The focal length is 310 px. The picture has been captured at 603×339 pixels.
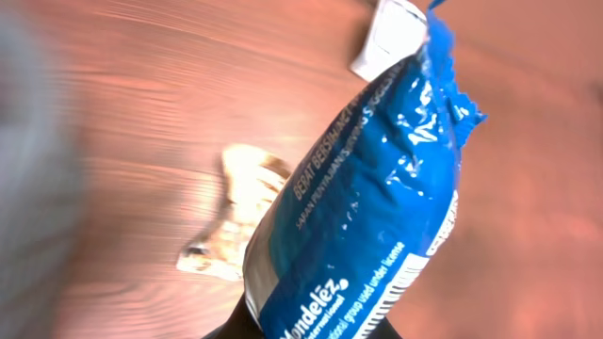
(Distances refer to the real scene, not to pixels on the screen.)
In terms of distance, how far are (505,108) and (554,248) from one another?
0.362 meters

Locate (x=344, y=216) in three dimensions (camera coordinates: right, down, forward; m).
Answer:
(0.009, 0.010, 0.065)

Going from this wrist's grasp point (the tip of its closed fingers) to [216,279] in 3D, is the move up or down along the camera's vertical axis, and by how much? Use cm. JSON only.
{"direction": "down", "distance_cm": 12.6}

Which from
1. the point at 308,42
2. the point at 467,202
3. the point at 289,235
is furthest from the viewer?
the point at 467,202

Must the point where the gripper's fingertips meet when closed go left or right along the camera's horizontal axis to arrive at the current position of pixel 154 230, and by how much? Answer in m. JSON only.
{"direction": "left", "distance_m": 0.208}

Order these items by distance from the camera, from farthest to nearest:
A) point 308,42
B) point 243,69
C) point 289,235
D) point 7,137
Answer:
point 308,42 > point 243,69 > point 7,137 > point 289,235

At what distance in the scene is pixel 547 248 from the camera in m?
0.729

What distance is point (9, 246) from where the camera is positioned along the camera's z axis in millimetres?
366

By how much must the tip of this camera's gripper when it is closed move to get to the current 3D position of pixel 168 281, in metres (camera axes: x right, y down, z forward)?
(-0.189, 0.121, 0.331)

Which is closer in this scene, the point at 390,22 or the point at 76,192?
the point at 76,192

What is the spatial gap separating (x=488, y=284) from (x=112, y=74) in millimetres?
795

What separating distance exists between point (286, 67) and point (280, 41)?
45 millimetres

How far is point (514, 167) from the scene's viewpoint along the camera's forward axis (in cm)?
71.2

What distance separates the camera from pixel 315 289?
0.065m

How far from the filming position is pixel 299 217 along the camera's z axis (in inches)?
2.84

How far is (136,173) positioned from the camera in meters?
0.423

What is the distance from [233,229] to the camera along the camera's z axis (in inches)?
16.98

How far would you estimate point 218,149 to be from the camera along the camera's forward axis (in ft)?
1.532

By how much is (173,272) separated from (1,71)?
0.336 meters

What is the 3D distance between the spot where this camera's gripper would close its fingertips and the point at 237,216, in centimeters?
34.4

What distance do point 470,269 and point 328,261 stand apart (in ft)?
2.261

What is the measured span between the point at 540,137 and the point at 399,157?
2.969 feet

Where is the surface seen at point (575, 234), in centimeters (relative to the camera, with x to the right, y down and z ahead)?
(69.4, 16.1, 77.2)

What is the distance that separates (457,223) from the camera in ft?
2.068

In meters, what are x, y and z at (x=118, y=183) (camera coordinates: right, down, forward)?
(-0.253, 0.017, 0.415)

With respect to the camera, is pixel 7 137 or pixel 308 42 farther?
pixel 308 42

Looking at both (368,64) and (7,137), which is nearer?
(7,137)
